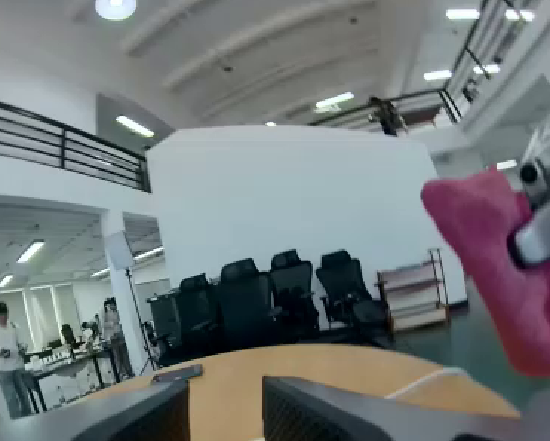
Input: depth of point (143, 361)
Report lengths in centimetres. Leave out the unit.
Output: 213
Input: For point (193, 288) and point (187, 159), which is farther from the camera?
Output: point (187, 159)
Input: So how far is point (187, 159) from point (143, 361), in centimetres? Leave out the unit.
Output: 309
Input: What's the camera's distance to point (423, 214), in centimetres? Leave out the unit.
Output: 277
Input: Point (292, 134) vs point (380, 251): is the first one nearer the camera? Answer yes or no.
Output: No.
Input: depth from camera for point (226, 205)
Report lengths in centimetres. Leave out the unit.
Output: 320
